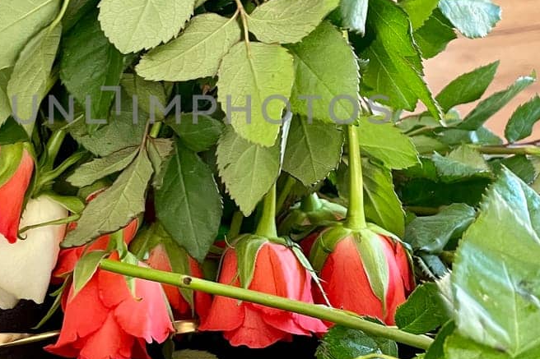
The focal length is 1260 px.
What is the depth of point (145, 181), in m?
0.606
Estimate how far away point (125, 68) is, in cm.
61.6
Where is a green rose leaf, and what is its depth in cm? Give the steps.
Pixel: (519, 269)
Edges: (518, 177), (521, 352)
Size in the image = √((521 - 518)² + (352 - 177)²) = 175 px
Real size ≈ 6.5 cm
Depth = focal length × real size / size in the image = 1260 × 6.5 / 175 = 46.8 cm
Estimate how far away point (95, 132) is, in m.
0.614
